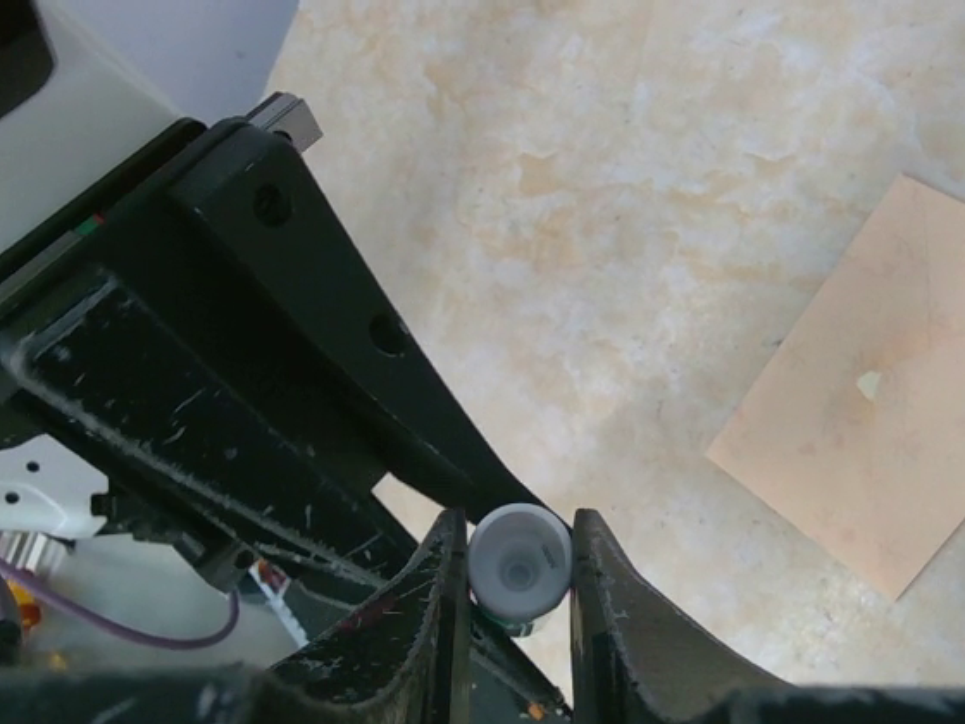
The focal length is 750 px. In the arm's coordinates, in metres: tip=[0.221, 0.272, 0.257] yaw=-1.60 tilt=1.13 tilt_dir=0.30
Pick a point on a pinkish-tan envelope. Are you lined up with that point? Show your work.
Pinkish-tan envelope: pixel (960, 319)
Spot straight below the gripper: (829, 529)
Error right in the image: about 0.061 m
Error up in the image: about 0.090 m
Image right, in the arm's axes = (cos(yaw), sin(yaw)) = (cos(-1.60), sin(-1.60)) = (-0.029, -1.000)
Image up, in the arm's axes = (-sin(yaw), cos(yaw)) = (1.000, -0.029)
Move = error right * image right + error up * image up = 0.061 * (-0.029, -1.000) + 0.090 * (1.000, -0.029) = (0.088, -0.064) m
Goal = tip + move = (0.221, 0.272) + (0.088, -0.064) = (0.309, 0.208) m
Distance to move = sqrt(0.088^2 + (-0.064)^2) = 0.109 m
Lined up (within 0.02 m)? 0.109 >= 0.02, so no
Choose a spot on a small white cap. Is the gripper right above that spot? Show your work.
Small white cap: pixel (519, 550)
Spot straight below the gripper: (829, 529)
Error right in the image: about 0.010 m (as if seen from straight overhead; perspective puts the point's pixel left of the landing spot)
Error up in the image: about -0.006 m
Image right, in the arm's axes = (cos(yaw), sin(yaw)) = (cos(-1.60), sin(-1.60)) = (-0.029, -1.000)
Image up, in the arm's axes = (-sin(yaw), cos(yaw)) = (1.000, -0.029)
Move = error right * image right + error up * image up = 0.010 * (-0.029, -1.000) + (-0.006) * (1.000, -0.029) = (-0.006, -0.010) m
Goal = tip + move = (0.221, 0.272) + (-0.006, -0.010) = (0.215, 0.262) m
Distance to move = sqrt((-0.006)^2 + (-0.010)^2) = 0.012 m
Lined up (within 0.02 m)? 0.012 < 0.02, so yes
